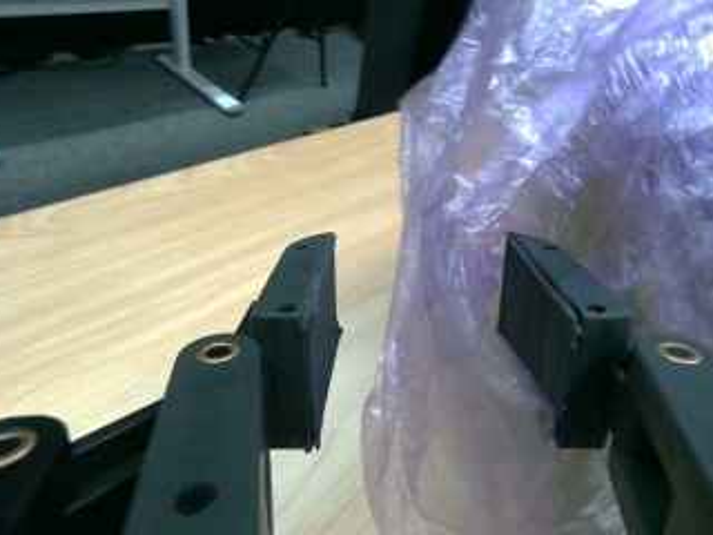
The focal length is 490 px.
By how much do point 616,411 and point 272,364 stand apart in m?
0.054

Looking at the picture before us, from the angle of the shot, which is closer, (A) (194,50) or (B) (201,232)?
(B) (201,232)

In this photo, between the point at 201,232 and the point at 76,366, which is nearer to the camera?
the point at 76,366

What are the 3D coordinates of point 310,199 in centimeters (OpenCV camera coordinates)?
(-3.6, -5.5, 39.4)

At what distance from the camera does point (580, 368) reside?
0.236 feet

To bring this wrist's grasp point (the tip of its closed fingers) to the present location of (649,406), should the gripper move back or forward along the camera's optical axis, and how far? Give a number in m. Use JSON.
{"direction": "back", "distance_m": 0.052}

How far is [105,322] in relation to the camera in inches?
10.78

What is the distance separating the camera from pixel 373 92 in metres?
1.592

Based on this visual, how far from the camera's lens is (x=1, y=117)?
1530 mm

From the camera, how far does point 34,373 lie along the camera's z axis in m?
0.245

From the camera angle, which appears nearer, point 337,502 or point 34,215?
point 337,502

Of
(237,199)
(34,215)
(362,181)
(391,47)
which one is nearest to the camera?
(34,215)

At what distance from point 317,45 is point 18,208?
5.504 feet

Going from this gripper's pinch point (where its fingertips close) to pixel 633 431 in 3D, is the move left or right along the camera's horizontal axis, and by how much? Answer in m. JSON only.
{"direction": "right", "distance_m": 0.023}

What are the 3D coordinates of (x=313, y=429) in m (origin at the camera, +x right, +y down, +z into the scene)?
(-0.008, 0.029, 0.087)

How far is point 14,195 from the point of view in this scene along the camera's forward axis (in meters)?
1.293

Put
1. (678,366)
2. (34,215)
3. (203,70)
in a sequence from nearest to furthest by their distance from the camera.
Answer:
(678,366) < (34,215) < (203,70)

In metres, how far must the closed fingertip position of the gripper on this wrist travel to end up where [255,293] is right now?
0.212

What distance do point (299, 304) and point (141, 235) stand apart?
283 mm

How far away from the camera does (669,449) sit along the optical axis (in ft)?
0.178

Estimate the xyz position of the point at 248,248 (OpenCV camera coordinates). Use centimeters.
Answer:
(-7.4, -1.3, 33.8)

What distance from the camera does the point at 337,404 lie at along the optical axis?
0.260 meters

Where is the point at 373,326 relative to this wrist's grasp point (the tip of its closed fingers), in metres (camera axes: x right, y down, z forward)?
(-0.005, 0.030, 0.191)

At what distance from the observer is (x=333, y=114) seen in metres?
1.946

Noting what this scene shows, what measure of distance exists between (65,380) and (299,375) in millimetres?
216

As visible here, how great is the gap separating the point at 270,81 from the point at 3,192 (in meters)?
1.121

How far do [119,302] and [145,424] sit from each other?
0.240 meters
